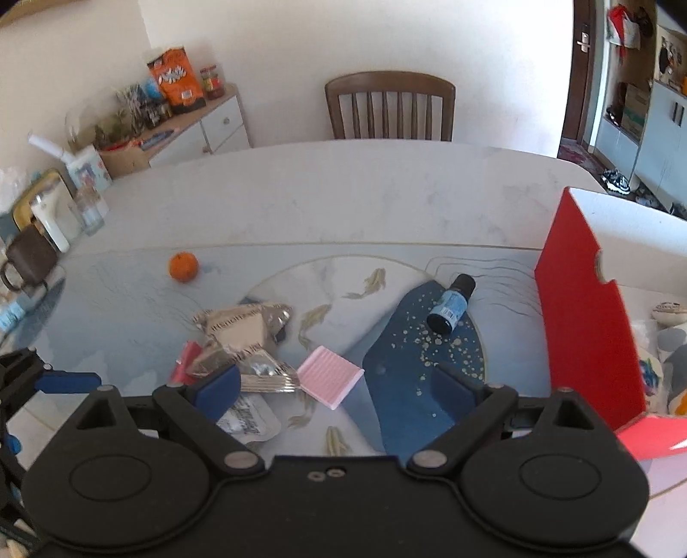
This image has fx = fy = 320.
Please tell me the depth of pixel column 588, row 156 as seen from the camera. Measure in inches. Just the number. 78.5
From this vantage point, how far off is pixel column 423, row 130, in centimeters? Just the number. 102.1
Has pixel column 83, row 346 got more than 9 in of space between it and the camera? Yes.
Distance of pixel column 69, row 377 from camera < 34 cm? Yes.
